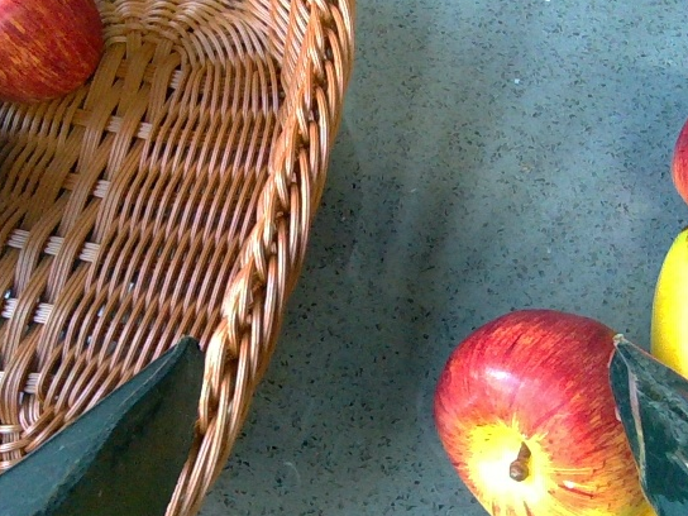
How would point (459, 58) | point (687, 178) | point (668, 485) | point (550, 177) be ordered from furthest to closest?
1. point (459, 58)
2. point (550, 177)
3. point (687, 178)
4. point (668, 485)

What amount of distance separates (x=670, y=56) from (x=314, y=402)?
258 mm

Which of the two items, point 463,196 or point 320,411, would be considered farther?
point 463,196

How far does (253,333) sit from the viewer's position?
0.150 metres

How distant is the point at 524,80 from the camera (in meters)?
0.261

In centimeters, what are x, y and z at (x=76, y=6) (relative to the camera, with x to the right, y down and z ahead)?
(-11.5, -10.8, 21.6)

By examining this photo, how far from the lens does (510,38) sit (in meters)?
0.270

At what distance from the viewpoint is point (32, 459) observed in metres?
0.067

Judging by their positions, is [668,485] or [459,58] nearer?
[668,485]

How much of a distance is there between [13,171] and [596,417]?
0.260m

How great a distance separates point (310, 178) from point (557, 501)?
0.399 feet

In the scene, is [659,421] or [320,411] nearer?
[659,421]

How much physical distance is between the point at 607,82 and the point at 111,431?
27.9cm

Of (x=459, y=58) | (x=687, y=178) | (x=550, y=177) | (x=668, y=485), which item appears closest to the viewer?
(x=668, y=485)

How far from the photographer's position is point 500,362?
15.4cm

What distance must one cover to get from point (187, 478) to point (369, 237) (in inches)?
5.25

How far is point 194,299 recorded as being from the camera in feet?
0.707

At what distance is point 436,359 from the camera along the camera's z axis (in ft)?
0.719

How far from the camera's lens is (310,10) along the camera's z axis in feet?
0.627

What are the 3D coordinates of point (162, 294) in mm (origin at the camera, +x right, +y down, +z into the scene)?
(-77, 15, 215)

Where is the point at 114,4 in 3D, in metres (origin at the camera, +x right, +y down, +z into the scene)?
(-0.124, -0.137, 0.270)

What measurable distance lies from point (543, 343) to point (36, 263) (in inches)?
8.24

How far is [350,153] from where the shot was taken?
0.252m
